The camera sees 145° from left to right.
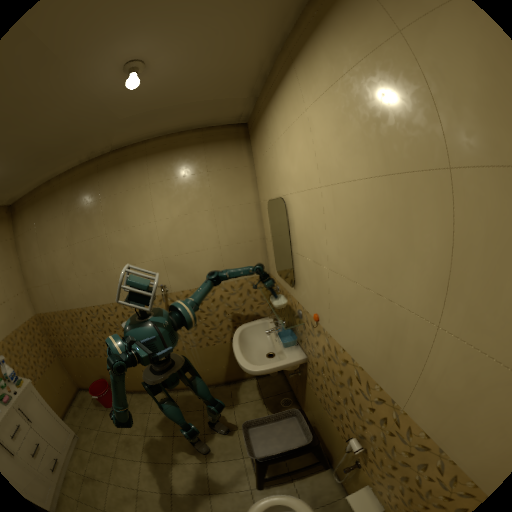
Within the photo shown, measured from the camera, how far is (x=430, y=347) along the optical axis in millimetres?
287

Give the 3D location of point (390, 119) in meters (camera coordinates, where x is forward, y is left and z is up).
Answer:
(0.286, -0.280, 0.285)

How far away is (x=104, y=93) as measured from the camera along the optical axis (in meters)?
0.54

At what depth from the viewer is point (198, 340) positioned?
1.70m

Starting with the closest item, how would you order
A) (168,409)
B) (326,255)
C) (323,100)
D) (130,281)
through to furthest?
(323,100)
(326,255)
(130,281)
(168,409)

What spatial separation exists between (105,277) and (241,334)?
1272mm

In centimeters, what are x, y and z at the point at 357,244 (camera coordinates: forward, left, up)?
(52.5, -28.9, 3.3)

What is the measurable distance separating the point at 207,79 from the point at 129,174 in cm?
98.2

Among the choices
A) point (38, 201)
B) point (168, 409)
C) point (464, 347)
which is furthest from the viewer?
point (38, 201)

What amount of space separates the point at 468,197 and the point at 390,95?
25.6cm

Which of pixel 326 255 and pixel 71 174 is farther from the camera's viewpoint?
pixel 71 174

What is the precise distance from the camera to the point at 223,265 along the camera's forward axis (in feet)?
5.29

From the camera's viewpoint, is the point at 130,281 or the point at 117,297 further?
the point at 130,281

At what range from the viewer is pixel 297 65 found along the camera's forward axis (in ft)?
1.67

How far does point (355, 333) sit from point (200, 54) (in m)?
1.25

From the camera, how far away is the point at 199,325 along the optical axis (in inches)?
65.87

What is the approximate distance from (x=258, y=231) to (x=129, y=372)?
200.7cm

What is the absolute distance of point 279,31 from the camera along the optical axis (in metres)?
0.43

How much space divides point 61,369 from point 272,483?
260.9 cm

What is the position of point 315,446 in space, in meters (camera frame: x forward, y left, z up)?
(0.735, -0.333, -1.065)

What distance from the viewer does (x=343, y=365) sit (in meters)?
0.69

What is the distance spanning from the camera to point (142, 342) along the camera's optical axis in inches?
26.40

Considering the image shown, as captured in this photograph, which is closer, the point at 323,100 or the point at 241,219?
the point at 323,100
